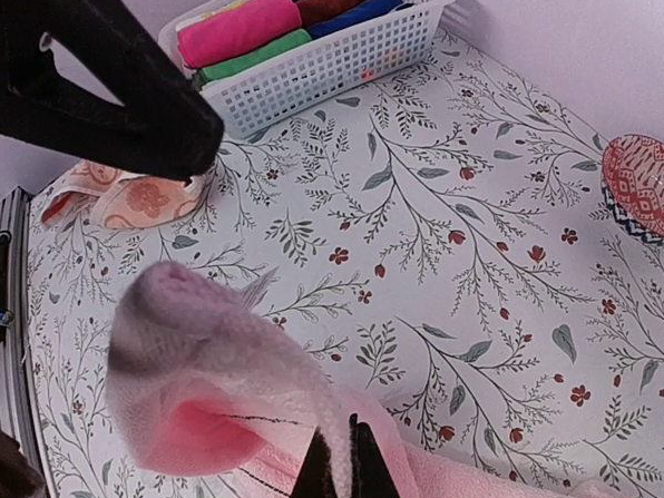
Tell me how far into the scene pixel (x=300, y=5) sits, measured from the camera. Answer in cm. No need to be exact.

47

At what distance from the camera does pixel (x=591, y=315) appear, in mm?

261

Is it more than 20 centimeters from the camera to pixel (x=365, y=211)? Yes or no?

Yes.

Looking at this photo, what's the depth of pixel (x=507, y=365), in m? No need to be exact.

0.26

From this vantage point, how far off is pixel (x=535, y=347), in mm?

262

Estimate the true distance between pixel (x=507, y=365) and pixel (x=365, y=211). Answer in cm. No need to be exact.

19

